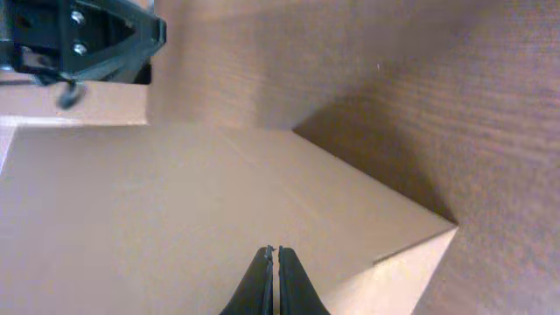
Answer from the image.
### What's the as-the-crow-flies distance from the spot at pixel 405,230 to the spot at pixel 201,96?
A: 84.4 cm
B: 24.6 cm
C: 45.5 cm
C

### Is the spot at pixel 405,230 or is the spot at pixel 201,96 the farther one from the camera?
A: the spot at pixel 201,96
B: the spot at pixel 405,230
A

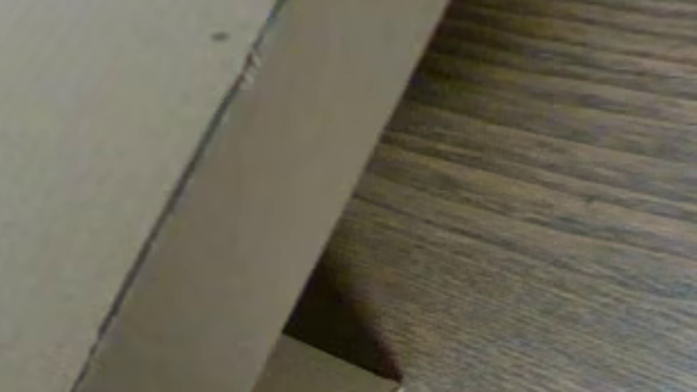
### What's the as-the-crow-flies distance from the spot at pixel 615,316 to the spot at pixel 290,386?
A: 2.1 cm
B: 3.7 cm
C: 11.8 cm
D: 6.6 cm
D

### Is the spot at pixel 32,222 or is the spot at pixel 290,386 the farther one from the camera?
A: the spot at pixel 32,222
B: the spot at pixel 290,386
B

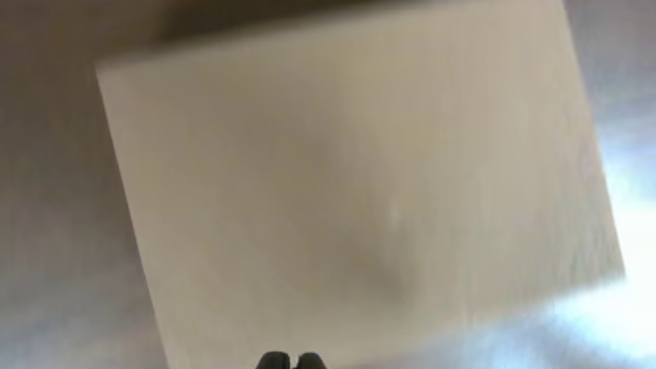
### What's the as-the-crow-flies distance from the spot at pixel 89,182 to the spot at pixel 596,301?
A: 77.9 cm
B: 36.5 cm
B

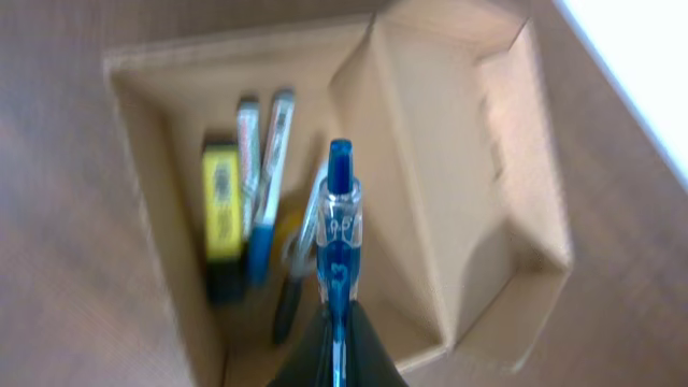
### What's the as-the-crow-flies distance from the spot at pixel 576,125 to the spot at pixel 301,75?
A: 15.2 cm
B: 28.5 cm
B

